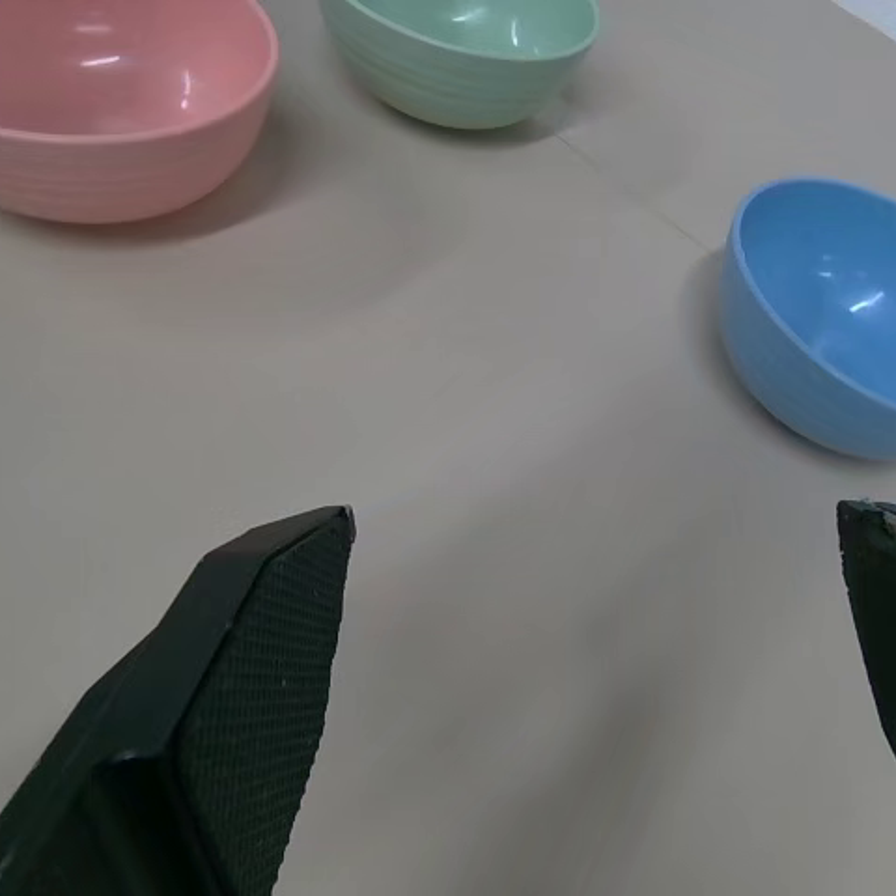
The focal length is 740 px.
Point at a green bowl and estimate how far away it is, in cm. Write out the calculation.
Pixel: (454, 64)
Edges: (350, 64), (575, 64)
Apparent span = 575 − 350 = 225 px
Actual span ≈ 9.6 cm
Depth = focal length × actual span ÷ apparent span = 740 × 9.6 ÷ 225 = 31.6 cm
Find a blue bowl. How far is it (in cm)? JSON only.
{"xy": [868, 327], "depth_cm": 33.2}
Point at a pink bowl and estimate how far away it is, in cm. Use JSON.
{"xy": [94, 111], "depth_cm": 28.1}
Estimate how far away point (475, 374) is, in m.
0.279
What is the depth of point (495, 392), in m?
0.277
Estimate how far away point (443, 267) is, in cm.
30.5
